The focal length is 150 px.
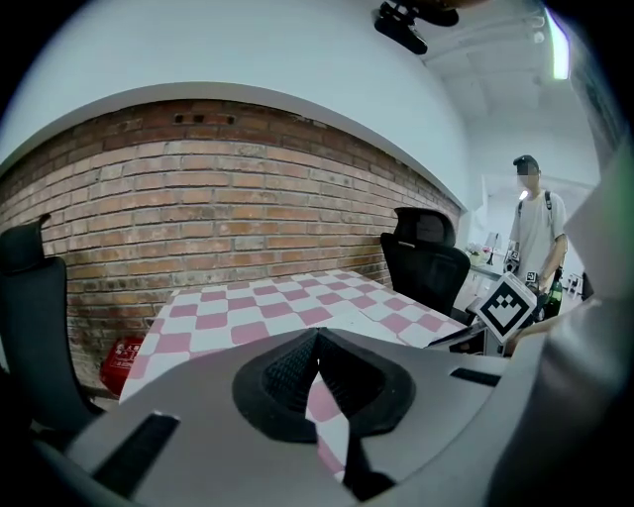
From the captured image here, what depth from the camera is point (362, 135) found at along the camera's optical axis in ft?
1.89

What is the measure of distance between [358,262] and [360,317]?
1.608ft

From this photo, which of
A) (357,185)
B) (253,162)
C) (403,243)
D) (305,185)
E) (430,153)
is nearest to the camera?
(253,162)

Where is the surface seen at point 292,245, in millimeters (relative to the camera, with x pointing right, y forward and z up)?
(-104, 629, 39)

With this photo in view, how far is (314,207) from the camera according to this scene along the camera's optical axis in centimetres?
63.9

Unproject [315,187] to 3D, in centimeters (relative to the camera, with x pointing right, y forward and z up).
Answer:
(-0.7, 61.9, 29.1)

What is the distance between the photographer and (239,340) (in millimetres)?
282

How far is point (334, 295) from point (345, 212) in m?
0.42

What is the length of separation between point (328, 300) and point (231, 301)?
0.31 meters

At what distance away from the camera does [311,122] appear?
0.53 m

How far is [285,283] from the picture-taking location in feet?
1.91

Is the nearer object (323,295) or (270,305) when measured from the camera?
(270,305)

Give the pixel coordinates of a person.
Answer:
[535,229]

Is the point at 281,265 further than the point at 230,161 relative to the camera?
Yes

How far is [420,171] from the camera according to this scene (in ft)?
2.91

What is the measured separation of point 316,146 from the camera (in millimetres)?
571

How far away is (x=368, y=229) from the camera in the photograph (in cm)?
83.5

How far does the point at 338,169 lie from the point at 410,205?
2.377 feet
